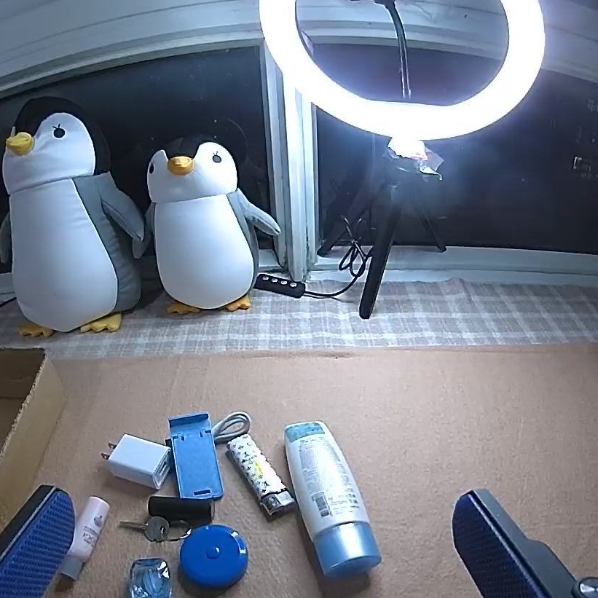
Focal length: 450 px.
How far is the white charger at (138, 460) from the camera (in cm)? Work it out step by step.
True size: about 3.9 cm
Edges: (131, 483), (146, 439)
Apparent size = sqrt((146 - 131)^2 + (483 - 439)^2) = 46 px
Distance from the camera = focal length * true size / apparent size = 450 * 3.9 / 46 = 38.2 cm
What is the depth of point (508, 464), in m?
0.35
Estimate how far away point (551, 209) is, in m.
0.55
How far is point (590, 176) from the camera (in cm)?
50.6
